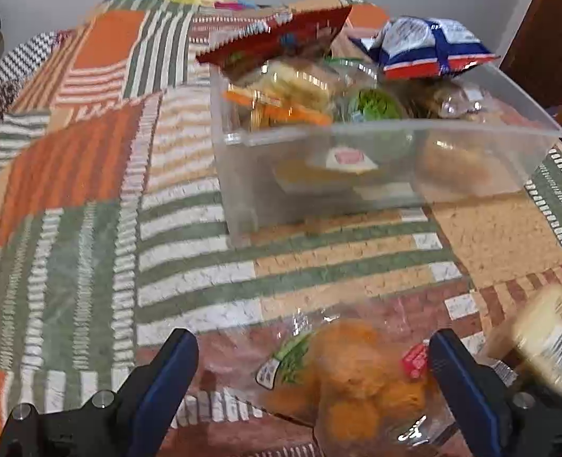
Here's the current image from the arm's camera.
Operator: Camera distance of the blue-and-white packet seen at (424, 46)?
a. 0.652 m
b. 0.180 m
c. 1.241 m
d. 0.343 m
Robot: b
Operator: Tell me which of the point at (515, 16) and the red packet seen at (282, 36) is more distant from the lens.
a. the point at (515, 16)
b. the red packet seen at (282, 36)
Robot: a
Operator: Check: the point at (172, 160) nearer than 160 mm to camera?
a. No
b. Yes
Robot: a
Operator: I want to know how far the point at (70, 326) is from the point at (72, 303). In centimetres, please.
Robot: 1.6 cm
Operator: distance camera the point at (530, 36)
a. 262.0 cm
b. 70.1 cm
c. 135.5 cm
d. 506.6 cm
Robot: c
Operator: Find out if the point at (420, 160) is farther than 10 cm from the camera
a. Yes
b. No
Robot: a
